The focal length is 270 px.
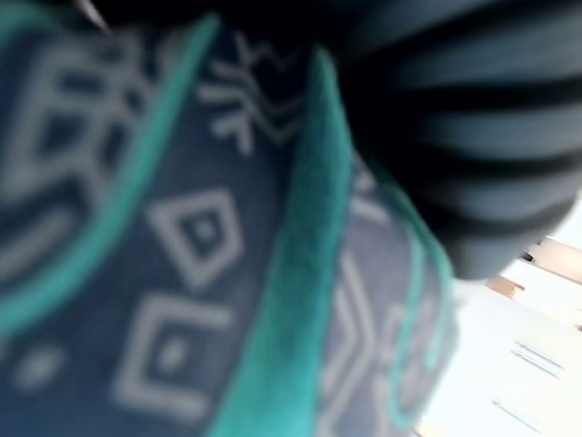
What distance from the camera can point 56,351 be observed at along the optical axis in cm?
4.4

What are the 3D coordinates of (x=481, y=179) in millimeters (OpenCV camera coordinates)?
(46, -12, 69)

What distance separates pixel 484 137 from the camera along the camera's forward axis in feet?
0.204

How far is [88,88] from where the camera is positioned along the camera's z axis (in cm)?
5.1

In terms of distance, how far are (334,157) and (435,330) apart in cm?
5.2

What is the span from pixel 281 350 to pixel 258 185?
0.031m

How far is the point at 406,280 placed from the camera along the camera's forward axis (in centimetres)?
6.4

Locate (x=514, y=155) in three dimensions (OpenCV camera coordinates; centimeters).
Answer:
(5.0, -1.7, 6.3)

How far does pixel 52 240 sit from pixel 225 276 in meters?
0.031

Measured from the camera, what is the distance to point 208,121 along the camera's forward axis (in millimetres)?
49

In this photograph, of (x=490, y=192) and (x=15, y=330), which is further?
(x=490, y=192)

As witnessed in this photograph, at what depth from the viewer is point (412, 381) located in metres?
0.068

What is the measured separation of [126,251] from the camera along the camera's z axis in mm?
49

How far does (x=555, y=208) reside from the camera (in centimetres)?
7.5

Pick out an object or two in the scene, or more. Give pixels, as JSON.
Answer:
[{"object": "patterned band", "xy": [182, 273]}]

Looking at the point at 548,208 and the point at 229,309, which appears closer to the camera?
the point at 229,309

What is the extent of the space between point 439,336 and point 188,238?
0.067 metres
